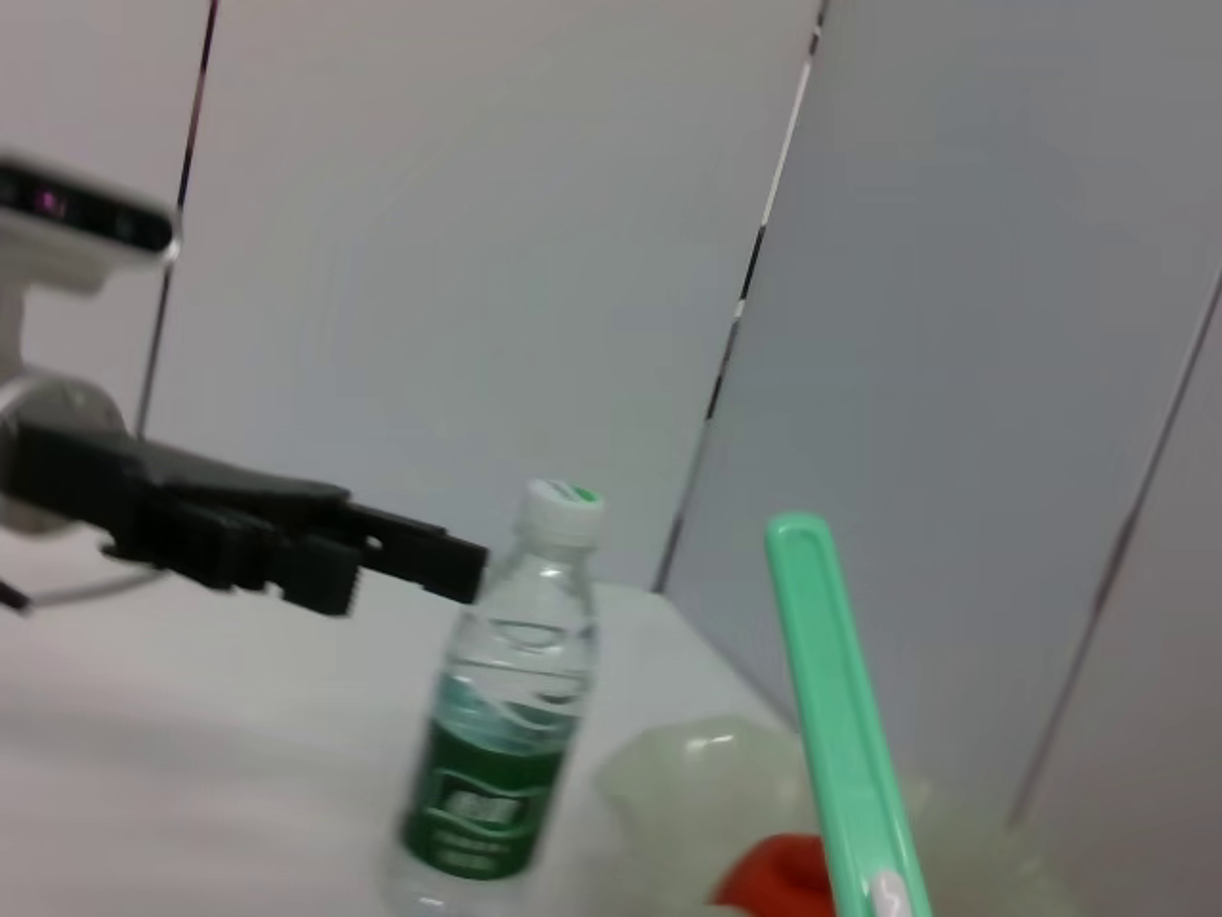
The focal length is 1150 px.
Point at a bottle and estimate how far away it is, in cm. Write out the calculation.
Location: (516, 679)
Edges: (437, 684), (577, 724)
Apparent size = √((577 - 437)² + (724 - 684)²) = 146 px
Real size ≈ 5.6 cm
Distance from the camera = focal length · real size / apparent size = 1150 · 5.6 / 146 = 44.1 cm
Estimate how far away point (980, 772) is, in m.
0.603
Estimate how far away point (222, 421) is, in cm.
80.2
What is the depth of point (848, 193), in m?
0.782
